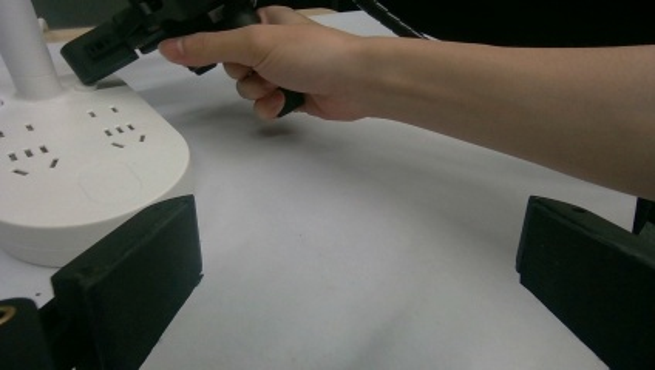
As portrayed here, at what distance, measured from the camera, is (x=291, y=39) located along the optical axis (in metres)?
0.210

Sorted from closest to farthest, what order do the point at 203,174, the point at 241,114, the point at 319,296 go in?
1. the point at 319,296
2. the point at 203,174
3. the point at 241,114

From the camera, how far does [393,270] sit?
198 millimetres

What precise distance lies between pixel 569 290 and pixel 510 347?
0.402 feet

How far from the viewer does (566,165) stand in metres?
0.193

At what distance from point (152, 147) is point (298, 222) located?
0.098m

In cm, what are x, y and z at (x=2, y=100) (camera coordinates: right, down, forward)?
(-19.9, -5.2, 20.4)

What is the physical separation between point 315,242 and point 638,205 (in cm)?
29.9

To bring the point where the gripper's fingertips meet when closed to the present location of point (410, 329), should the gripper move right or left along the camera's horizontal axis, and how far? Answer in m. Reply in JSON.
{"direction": "right", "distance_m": 0.033}

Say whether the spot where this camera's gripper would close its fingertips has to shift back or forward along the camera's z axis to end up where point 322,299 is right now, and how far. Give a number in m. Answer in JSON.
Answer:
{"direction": "forward", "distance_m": 0.062}

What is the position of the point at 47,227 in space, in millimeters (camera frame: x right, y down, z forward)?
(-122, 18, 145)

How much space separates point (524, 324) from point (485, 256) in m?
0.046

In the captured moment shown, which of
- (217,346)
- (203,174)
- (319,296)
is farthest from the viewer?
(203,174)

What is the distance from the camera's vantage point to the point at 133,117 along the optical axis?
21.5cm

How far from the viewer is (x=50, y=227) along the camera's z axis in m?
0.145

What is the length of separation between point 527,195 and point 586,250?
0.239 meters

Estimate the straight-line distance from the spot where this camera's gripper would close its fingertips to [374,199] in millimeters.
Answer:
132

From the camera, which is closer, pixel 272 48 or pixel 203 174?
pixel 272 48

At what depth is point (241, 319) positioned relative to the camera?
0.160 m

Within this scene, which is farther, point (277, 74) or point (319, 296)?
point (277, 74)

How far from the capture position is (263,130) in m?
0.284

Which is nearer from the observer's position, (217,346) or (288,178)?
(217,346)

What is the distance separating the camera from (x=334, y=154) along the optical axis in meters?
0.276

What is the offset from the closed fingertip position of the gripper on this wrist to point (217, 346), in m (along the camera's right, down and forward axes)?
(-0.059, 0.065, 0.036)

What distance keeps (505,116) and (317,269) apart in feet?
0.451

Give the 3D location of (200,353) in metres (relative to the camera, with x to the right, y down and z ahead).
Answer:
(-0.056, 0.074, 0.146)

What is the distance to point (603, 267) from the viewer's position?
68 millimetres
